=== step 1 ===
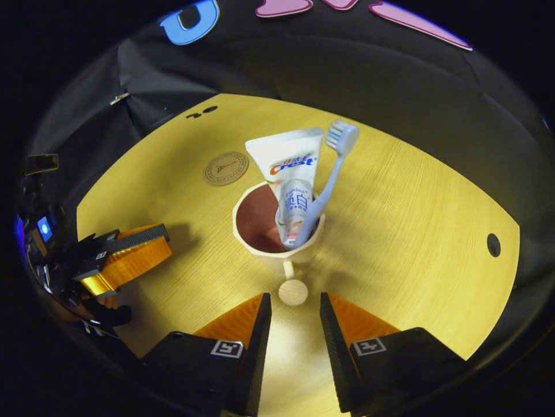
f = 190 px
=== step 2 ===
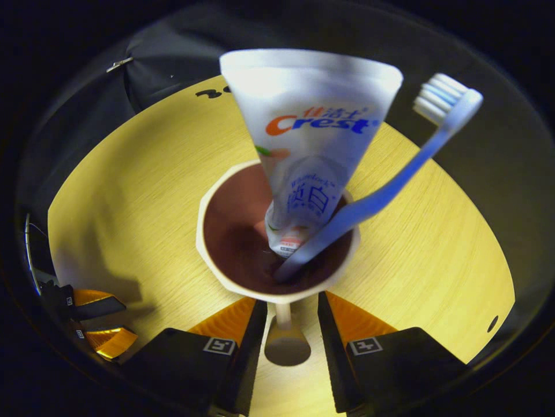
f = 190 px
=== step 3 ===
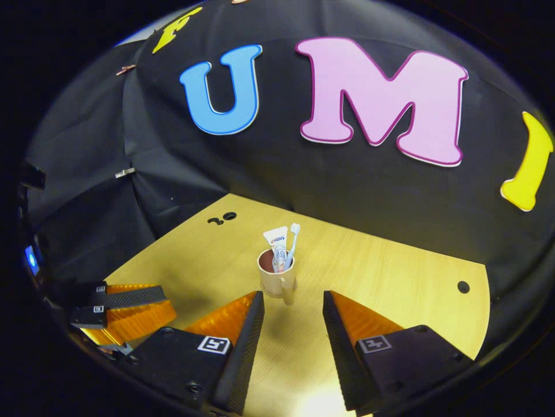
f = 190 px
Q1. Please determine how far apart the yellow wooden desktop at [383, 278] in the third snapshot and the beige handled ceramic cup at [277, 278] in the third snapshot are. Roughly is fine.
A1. 11 inches

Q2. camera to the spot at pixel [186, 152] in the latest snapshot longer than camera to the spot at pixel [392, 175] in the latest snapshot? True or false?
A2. True

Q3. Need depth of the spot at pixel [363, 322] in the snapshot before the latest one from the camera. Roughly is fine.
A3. 3 inches

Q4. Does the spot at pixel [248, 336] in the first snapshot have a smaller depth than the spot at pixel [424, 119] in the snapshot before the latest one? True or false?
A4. True

